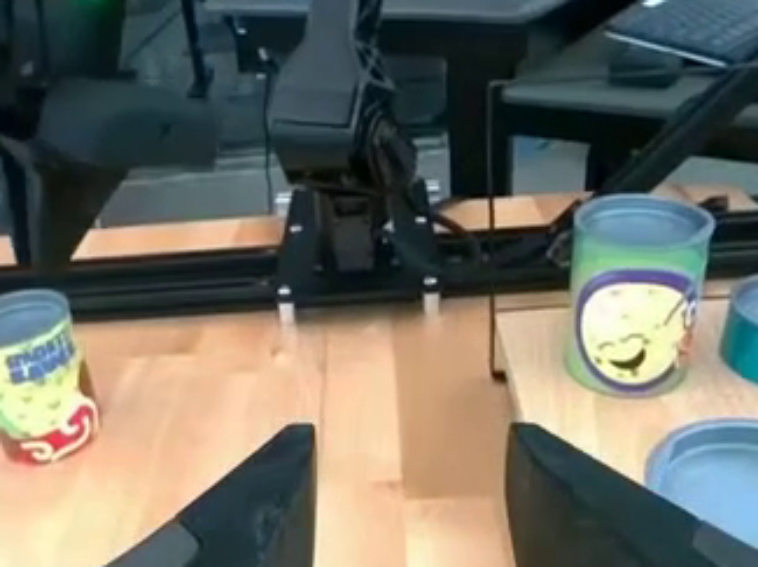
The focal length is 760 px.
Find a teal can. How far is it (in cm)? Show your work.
Pixel: (640, 257)
Opposite edges: (610, 392), (649, 197)
Size in pixels = √((649 - 610)² + (392 - 197)²) = 199 px
Physical size ≈ 9.9 cm
Distance = focal length × physical size / size in pixels = 760 × 9.9 / 199 = 37.8 cm
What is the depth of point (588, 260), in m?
0.36
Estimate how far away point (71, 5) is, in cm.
30.9
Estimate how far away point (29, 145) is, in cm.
32.9
